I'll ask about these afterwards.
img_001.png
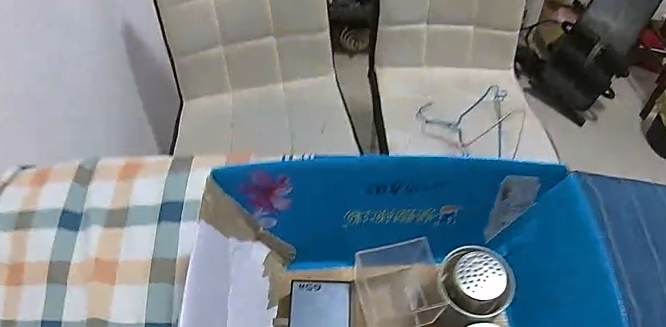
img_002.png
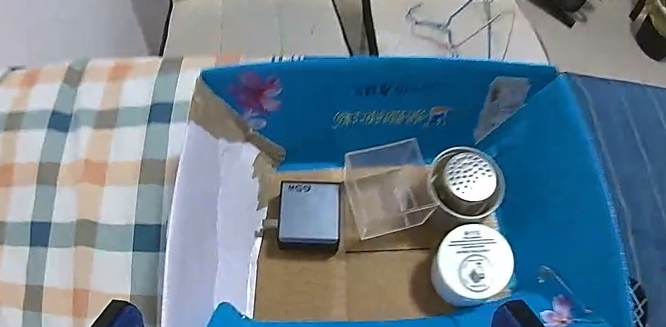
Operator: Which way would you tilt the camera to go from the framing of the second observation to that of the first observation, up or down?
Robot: up
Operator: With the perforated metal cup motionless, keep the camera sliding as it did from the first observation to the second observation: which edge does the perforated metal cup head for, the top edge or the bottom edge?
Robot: the top edge
